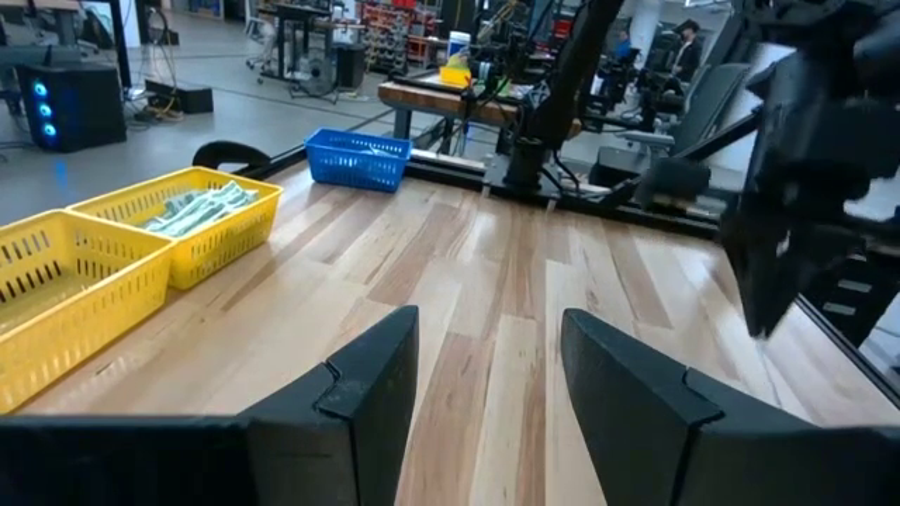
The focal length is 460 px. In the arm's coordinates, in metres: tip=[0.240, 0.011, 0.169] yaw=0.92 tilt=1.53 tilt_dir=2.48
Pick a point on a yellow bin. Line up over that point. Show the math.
Yellow bin: at (86, 266)
Spot straight below the gripper: below the image
Gap right in the image ≈ -0.290 m
Gap up in the image ≈ 0.240 m
Image right, in the arm's axes = (cos(yaw), sin(yaw)) = (cos(0.92), sin(0.92)) = (0.606, 0.796)
Image up, in the arm's axes = (-sin(yaw), cos(yaw)) = (-0.796, 0.606)
Move = gap right × image right + gap up × image up = -0.290 × (0.606, 0.796) + 0.240 × (-0.796, 0.606) = (-0.367, -0.085) m
New position = tip + move = (0.240, 0.011) + (-0.367, -0.085) = (-0.127, -0.074) m
Length of the move = √((-0.367)² + (-0.085)²) = 0.377 m
Lined up before the move (within 0.02 m)? 0.377 ≥ 0.02, so no
